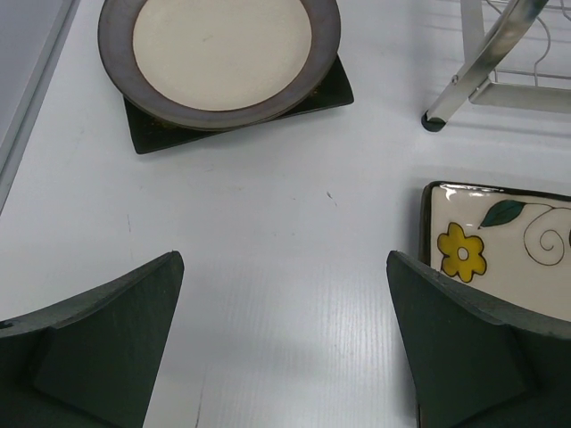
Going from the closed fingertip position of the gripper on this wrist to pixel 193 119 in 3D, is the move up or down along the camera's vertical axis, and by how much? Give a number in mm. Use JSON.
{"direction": "up", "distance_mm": 102}

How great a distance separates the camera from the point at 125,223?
314 mm

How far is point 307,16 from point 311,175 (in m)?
0.15

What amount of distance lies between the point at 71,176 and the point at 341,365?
0.972 ft

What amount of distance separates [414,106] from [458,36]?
10.6 centimetres

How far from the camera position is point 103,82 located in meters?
0.35

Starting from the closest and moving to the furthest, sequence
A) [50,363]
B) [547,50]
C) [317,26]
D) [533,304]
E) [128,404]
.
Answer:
[50,363] → [128,404] → [533,304] → [317,26] → [547,50]

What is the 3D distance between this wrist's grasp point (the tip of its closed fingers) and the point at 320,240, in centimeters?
16.9

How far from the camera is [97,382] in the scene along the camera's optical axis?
8.4 centimetres

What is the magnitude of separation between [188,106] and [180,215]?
9.8 cm

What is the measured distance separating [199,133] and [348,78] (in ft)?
0.54

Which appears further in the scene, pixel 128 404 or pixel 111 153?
pixel 111 153

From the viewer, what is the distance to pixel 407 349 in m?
0.12

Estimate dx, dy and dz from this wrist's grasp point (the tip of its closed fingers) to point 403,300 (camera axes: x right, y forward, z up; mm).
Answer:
(44, -21, -13)

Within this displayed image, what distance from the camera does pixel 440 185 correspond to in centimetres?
30.3

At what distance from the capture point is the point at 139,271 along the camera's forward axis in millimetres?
116

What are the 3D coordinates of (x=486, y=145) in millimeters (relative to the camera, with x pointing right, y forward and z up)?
(199, 346, 74)

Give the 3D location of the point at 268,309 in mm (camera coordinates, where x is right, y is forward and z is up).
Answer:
(-17, 298, -77)

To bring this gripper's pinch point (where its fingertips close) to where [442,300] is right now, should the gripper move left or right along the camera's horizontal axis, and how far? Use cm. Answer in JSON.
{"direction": "right", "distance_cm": 4.5}

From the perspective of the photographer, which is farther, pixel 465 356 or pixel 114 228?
pixel 114 228

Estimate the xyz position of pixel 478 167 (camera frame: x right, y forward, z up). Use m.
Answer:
(0.187, 0.340, 0.051)

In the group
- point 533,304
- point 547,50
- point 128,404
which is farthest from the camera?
point 547,50

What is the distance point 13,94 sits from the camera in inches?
13.72

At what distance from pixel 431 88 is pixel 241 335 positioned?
12.11 inches

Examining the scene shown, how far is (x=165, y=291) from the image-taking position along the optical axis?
129 mm

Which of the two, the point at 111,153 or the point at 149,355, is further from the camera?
the point at 111,153

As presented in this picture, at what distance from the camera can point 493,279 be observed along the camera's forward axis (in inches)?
11.38
